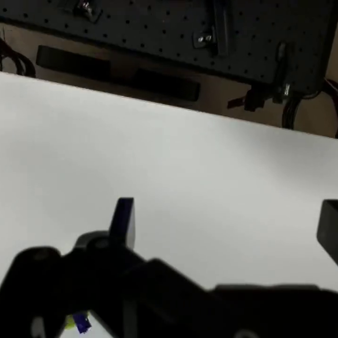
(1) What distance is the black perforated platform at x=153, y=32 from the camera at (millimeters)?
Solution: 536
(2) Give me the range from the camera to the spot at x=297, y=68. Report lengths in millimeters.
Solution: 582
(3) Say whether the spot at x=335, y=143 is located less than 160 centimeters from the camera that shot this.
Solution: yes
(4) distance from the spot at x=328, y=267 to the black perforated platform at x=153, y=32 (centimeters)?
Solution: 55.4
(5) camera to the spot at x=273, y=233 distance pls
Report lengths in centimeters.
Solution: 66.4
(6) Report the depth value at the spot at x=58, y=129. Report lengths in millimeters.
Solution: 570
